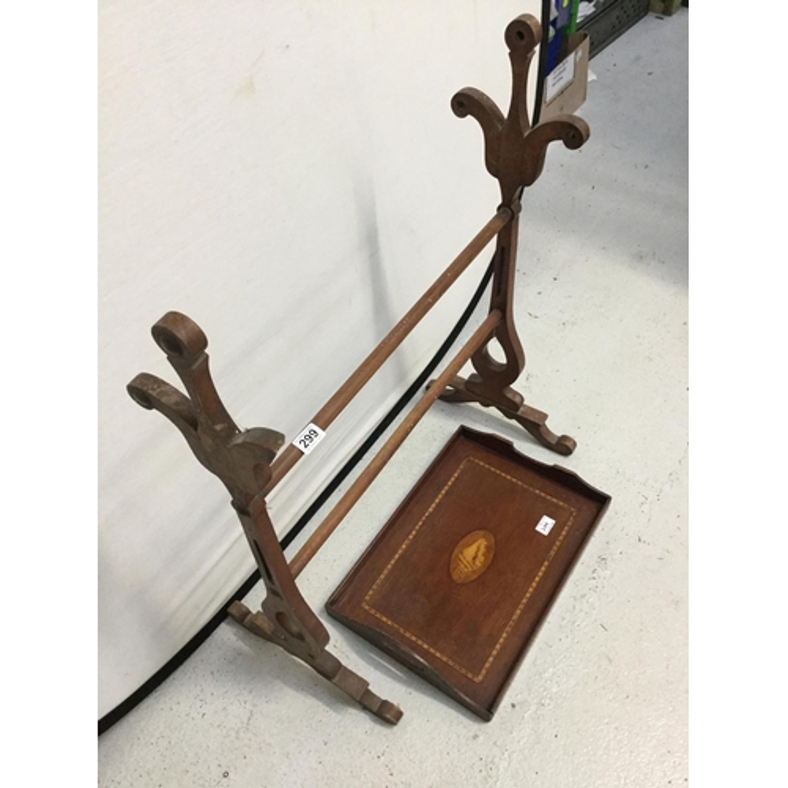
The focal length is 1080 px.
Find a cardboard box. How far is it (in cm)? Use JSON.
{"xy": [568, 79], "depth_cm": 269.0}
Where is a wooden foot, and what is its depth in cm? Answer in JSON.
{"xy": [319, 664], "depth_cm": 174.0}
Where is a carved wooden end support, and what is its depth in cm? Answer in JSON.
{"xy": [511, 175], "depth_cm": 169.4}
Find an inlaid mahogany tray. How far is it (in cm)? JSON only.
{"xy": [472, 566], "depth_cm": 190.6}
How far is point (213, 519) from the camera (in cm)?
177.4
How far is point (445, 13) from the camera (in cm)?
178.0
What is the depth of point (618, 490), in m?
2.020
